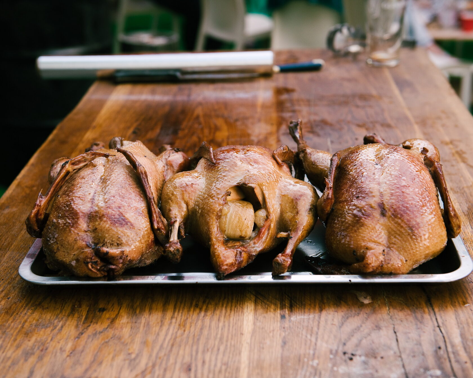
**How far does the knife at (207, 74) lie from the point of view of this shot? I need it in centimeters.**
121.3 centimeters.

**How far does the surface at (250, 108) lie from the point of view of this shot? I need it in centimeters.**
106.1 centimeters.

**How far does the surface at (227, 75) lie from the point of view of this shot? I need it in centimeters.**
121.1 centimeters.

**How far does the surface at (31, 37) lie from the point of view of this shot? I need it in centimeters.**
140.9 centimeters.

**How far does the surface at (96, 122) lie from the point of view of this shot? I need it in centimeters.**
103.0 centimeters.

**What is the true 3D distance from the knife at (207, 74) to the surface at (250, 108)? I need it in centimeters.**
19.0 centimeters.

